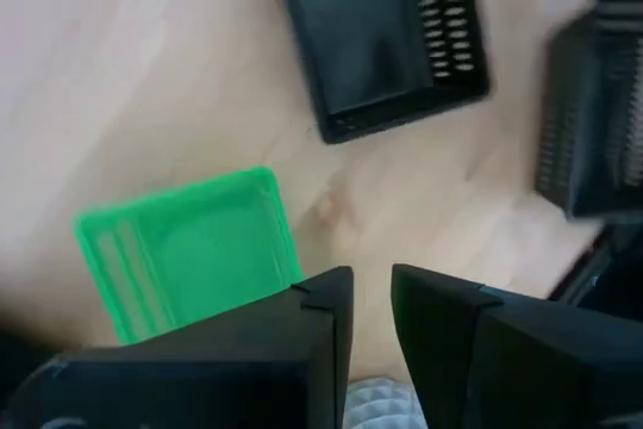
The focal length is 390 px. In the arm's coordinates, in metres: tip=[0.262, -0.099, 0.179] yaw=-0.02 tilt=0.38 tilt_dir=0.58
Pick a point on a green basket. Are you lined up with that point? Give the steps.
Green basket: at (186, 257)
Spot straight below the gripper: (264, 208)
Offset right in the picture ~ -0.059 m
Offset up in the picture ~ -0.036 m
Picture right, in the arm's axes = (cos(yaw), sin(yaw)) = (cos(-0.02), sin(-0.02)) = (1.000, -0.020)
Picture up, in the arm's axes = (-sin(yaw), cos(yaw)) = (0.020, 1.000)
Move = offset right * picture right + offset up * picture up = -0.059 * (1.000, -0.020) + (-0.036) * (0.020, 1.000) = (-0.060, -0.035) m
Goal = tip + move = (0.262, -0.099) + (-0.060, -0.035) = (0.202, -0.134) m
Distance to move = sqrt((-0.060)**2 + (-0.035)**2) = 0.069 m
Lined up (within 0.02 m)? 0.069 >= 0.02, so no
